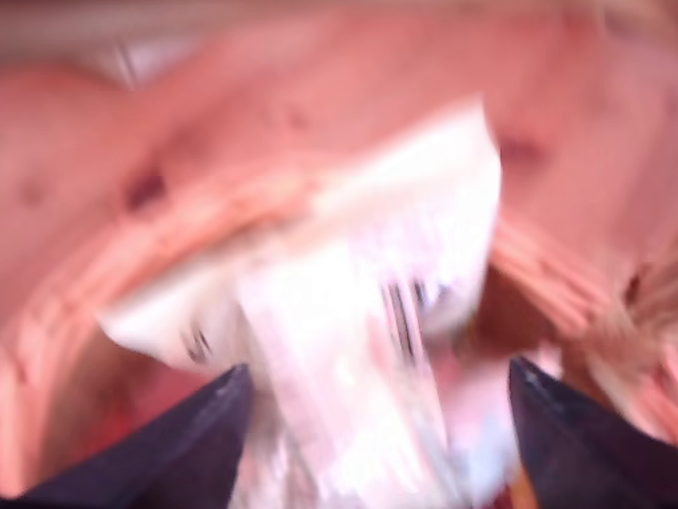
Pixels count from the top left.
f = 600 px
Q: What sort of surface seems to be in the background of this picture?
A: It looks like a reddish-brown wooden surface with dark knots.
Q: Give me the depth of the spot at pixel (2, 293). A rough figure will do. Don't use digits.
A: thirty-three centimetres
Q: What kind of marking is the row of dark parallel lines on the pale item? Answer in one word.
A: Stripes
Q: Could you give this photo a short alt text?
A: A blurry close-up of white packaging in a woven basket, with two dark gripper fingers at the bottom edge.
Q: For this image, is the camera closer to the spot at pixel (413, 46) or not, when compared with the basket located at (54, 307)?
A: no
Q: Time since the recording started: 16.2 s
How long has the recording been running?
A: 16.2 seconds
